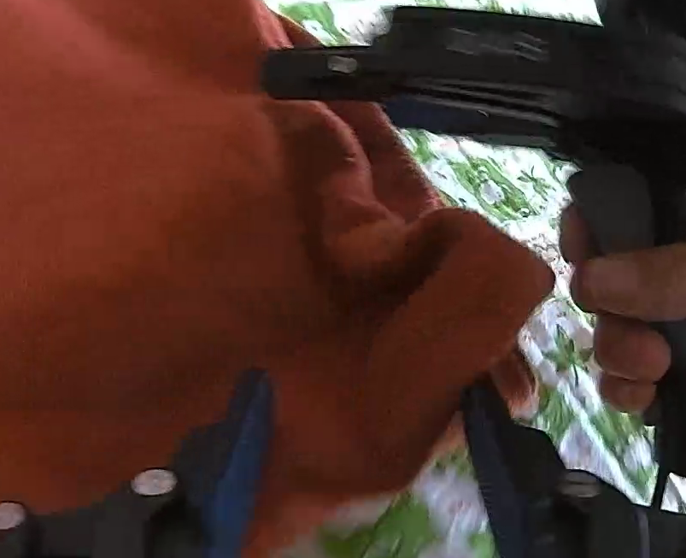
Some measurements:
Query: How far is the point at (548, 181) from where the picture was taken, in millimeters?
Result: 294 millimeters.
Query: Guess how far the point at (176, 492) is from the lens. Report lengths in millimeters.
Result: 79 millimeters.
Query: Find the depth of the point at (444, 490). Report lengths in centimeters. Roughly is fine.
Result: 17 centimeters.
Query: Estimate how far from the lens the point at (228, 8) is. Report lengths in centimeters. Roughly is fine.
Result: 16 centimeters.
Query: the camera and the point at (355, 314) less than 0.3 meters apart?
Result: Yes.
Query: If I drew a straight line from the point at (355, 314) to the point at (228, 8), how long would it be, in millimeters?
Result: 112 millimeters.
